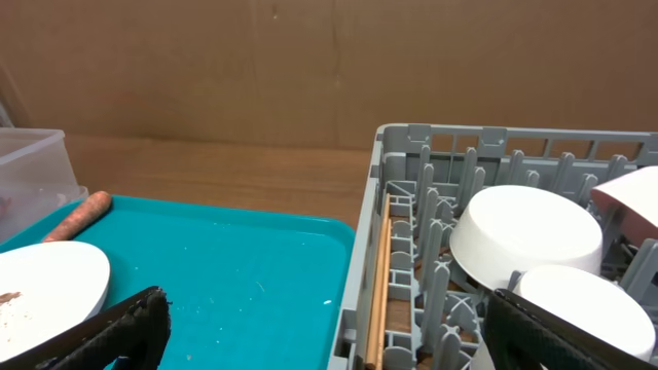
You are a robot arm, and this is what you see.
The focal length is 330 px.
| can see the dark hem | No. |
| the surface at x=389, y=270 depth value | 314 mm. |
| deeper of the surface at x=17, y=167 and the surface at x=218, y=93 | The surface at x=218, y=93. |
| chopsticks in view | Yes. |
